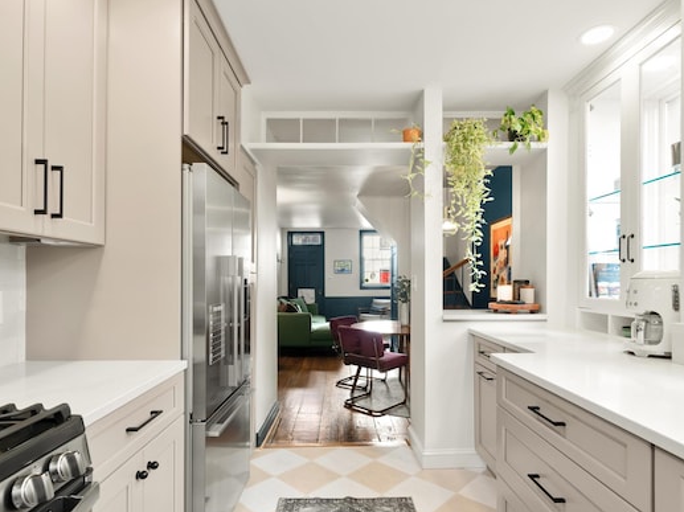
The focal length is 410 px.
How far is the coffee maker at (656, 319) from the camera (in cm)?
175.2
